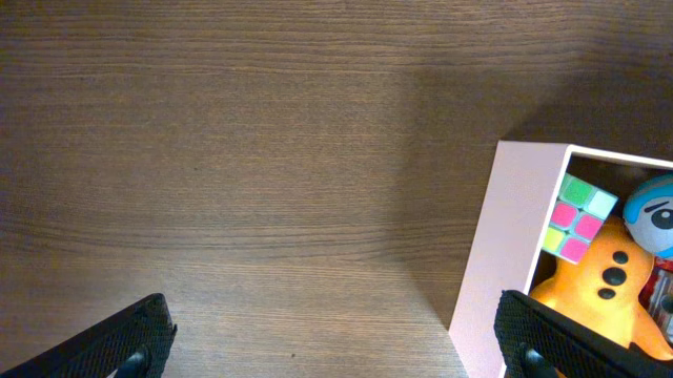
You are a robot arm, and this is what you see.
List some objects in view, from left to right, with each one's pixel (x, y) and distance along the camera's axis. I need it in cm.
1. white box: [525, 181]; 23.7 cm
2. colorful puzzle cube: [580, 208]; 24.3 cm
3. orange plush toy: [600, 292]; 24.9 cm

